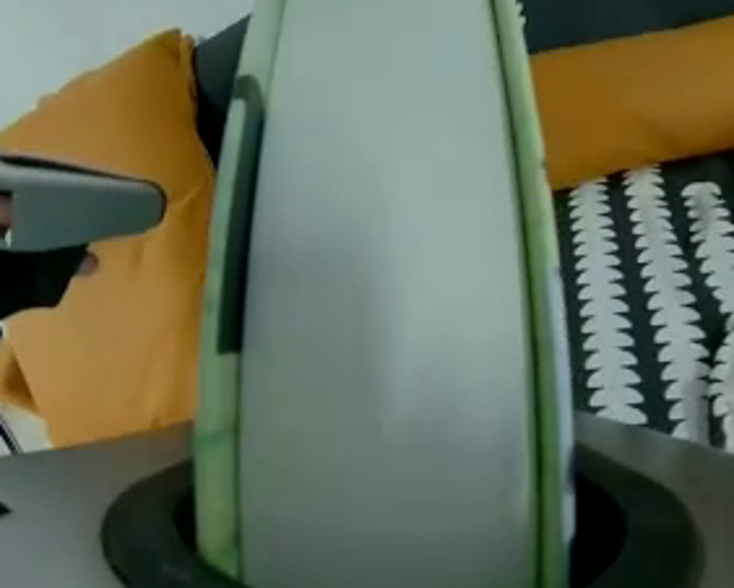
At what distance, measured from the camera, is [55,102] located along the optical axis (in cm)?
42.9

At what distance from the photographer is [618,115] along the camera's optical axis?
0.334 m

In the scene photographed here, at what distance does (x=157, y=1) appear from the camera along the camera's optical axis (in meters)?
0.523

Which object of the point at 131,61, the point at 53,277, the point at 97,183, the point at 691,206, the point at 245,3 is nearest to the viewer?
the point at 97,183

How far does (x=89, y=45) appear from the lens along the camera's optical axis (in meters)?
0.626

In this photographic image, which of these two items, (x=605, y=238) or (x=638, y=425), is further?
(x=605, y=238)

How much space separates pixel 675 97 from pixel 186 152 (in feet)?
1.846

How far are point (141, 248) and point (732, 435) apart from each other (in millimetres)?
598

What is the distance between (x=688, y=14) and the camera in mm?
302

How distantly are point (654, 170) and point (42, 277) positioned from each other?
557mm

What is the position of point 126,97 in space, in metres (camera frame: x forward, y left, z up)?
(0.412, 0.308, 0.229)

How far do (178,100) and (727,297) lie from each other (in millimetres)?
651

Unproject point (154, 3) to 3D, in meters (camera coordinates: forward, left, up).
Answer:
(0.528, 0.391, 0.485)

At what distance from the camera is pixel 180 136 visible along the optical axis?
1.432ft

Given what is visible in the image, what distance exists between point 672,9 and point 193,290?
0.660m

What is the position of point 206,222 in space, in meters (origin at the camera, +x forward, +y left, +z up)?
(0.439, 0.187, 0.078)

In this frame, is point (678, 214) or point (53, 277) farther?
point (678, 214)

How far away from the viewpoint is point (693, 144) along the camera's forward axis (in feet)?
1.049

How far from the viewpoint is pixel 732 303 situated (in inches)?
10.97

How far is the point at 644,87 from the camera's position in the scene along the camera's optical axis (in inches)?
12.39

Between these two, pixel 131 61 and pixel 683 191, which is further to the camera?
pixel 131 61

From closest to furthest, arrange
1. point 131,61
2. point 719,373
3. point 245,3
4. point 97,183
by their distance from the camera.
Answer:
1. point 97,183
2. point 719,373
3. point 131,61
4. point 245,3

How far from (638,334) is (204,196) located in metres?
0.485
